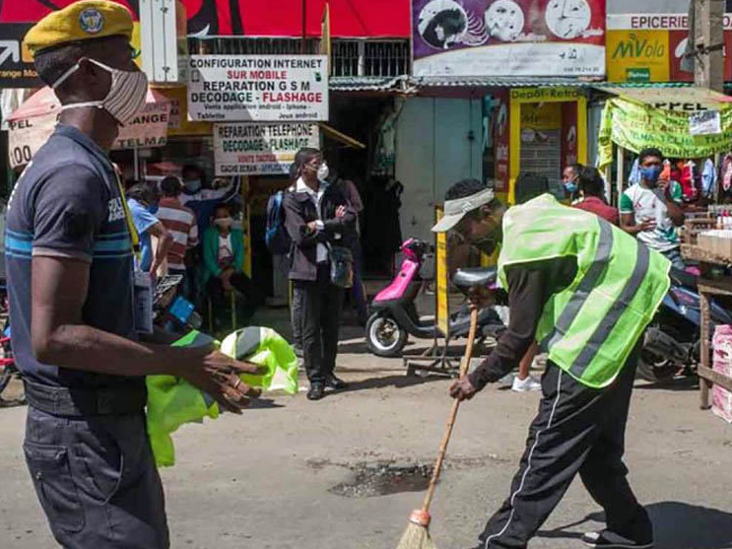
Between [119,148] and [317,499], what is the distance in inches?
239

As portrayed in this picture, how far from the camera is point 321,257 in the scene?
8.99 metres

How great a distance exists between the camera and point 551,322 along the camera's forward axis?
4882 millimetres

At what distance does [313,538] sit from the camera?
5.55 meters

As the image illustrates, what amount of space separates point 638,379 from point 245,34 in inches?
245

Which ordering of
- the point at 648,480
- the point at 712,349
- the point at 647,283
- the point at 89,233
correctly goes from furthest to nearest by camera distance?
the point at 712,349 → the point at 648,480 → the point at 647,283 → the point at 89,233

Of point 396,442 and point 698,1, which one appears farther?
point 698,1

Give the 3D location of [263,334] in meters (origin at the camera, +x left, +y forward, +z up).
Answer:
(0.27, 3.06, -0.16)

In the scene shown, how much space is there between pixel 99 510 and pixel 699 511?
160 inches

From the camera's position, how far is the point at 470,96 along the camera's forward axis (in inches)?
537

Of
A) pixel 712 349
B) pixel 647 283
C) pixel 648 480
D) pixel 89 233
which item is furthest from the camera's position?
pixel 712 349

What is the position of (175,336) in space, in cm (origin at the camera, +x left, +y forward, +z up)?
(51, 309, -17)

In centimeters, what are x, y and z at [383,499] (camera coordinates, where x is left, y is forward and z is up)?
(-10, 621, -121)

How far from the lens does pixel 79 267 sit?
259 cm

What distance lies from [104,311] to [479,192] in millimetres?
2638

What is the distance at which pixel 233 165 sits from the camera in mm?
11160

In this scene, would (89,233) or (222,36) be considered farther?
(222,36)

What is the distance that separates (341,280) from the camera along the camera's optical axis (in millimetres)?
8982

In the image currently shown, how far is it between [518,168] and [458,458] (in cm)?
678

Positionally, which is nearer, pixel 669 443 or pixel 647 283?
pixel 647 283

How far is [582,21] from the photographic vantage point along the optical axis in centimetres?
1319

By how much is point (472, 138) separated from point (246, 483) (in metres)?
8.06

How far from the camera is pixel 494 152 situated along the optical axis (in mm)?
13629
